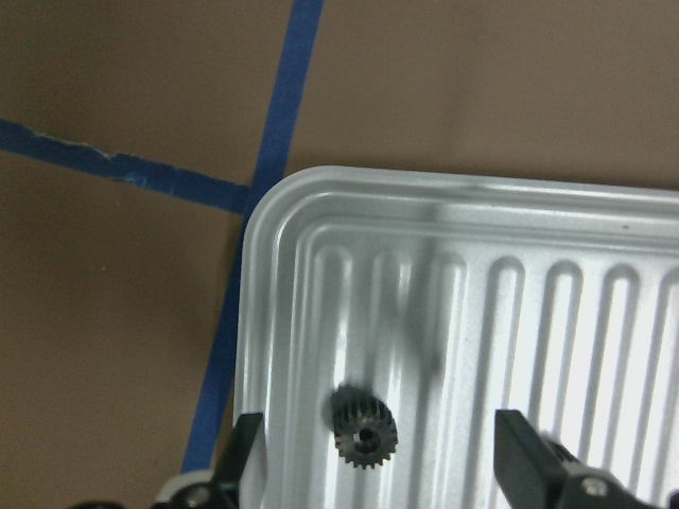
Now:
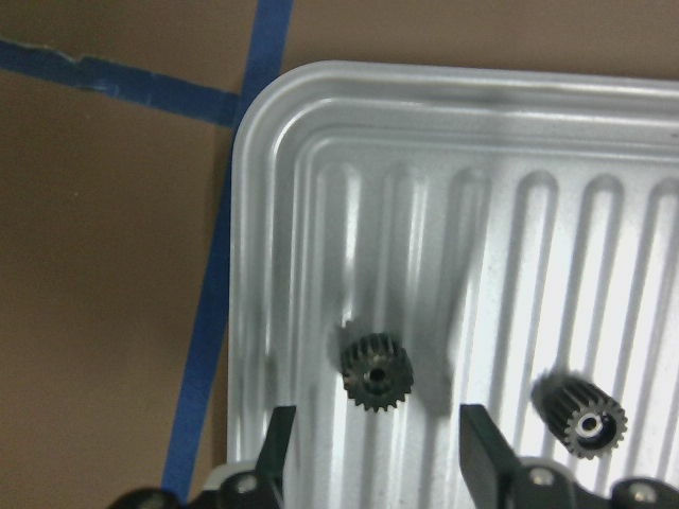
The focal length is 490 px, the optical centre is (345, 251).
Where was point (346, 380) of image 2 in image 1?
[337, 439]
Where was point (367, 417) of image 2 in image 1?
[356, 473]
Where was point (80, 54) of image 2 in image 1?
[114, 151]
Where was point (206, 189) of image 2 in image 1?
[218, 266]
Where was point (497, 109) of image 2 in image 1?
[470, 204]
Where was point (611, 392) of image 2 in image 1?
[577, 453]
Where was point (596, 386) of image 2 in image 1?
[563, 446]
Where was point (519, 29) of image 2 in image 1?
[489, 137]
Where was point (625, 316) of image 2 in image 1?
[587, 384]
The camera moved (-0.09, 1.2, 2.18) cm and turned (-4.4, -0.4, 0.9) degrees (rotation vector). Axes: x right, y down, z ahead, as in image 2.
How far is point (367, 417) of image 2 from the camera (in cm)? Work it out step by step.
In image 1: (356, 473)
Lens distortion: small
Without the rotation = (356, 473) rotated by (4.4, 0.4, -0.9) degrees = (362, 429)
Disparity in y = 429 - 417 = 12 px
Pixels from centre = 429 - 251 = 178 px
Depth = (focal length * move down - pixels from centre * move ahead) / disparity = (490 * 1.2 - 178 * 2.18) / 12 = (588 - 388.04) / 12 = 199.96 / 12 = 16.7 cm
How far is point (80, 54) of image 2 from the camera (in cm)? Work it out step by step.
In image 1: (114, 151)
Lens distortion: small
Without the rotation = (114, 151) rotated by (4.4, 0.4, -0.9) degrees = (112, 115)
Disparity in y = 115 - 54 = 61 px
Pixels from centre = 115 - 251 = -136 px
Depth = (focal length * move down - pixels from centre * move ahead) / disparity = (490 * 1.2 - (-136) * 2.18) / 61 = (588 - (-296.48)) / 61 = 884.48 / 61 = 14.5 cm
